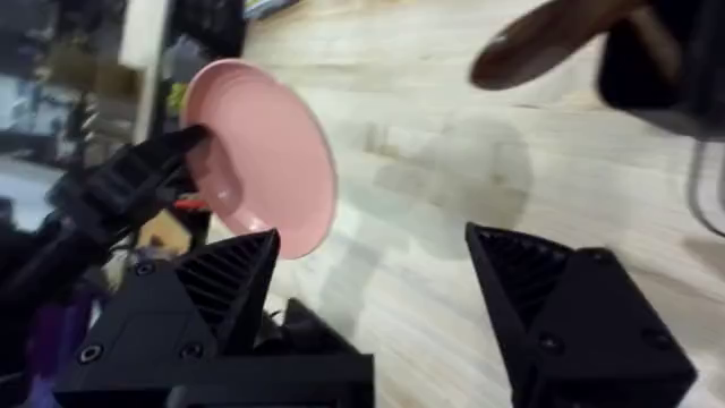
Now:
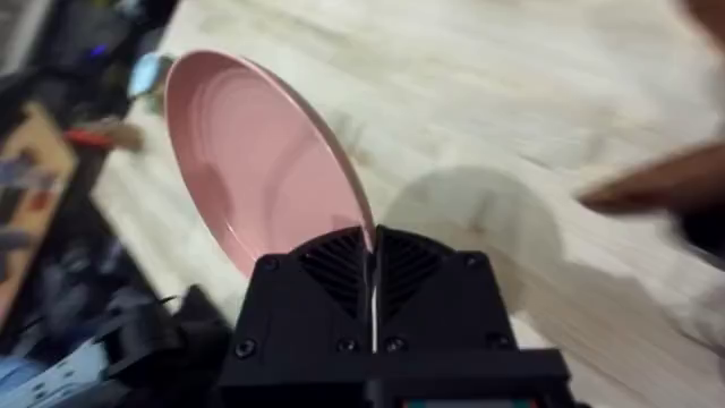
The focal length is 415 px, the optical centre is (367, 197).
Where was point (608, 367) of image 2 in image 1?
[632, 259]
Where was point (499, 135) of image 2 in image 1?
[491, 95]
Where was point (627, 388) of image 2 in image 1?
[653, 272]
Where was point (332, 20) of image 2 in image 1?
[345, 55]
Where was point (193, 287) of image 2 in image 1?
[290, 300]
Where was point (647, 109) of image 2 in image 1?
hidden
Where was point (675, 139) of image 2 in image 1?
hidden
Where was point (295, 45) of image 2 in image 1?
[323, 86]
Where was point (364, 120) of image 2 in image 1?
[386, 124]
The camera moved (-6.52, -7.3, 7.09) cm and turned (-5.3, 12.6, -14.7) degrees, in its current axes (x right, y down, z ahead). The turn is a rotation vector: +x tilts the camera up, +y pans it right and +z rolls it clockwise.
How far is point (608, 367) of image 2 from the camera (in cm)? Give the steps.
In image 1: (632, 259)
Lens distortion: small
Without the rotation = (632, 259) rotated by (5.3, -12.6, 14.7) degrees = (500, 263)
Disparity in x = 500 - 608 = -108 px
Pixels from centre = 500 - 367 = 133 px
Depth = (focal length × move right - pixels from centre × move ahead) / disparity = (415 × (-6.52) - 133 × 7.09) / (-108) = (-2705.8 - 942.97) / (-108) = -3648.77 / (-108) = 33.8 cm
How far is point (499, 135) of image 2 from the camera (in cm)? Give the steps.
In image 1: (491, 95)
Lens distortion: small
Without the rotation = (491, 95) rotated by (5.3, -12.6, 14.7) degrees = (425, 82)
Disparity in x = 425 - 499 = -74 px
Pixels from centre = 425 - 367 = 58 px
Depth = (focal length × move right - pixels from centre × move ahead) / disparity = (415 × (-6.52) - 58 × 7.09) / (-74) = (-2705.8 - 411.22) / (-74) = -3117.02 / (-74) = 42.1 cm
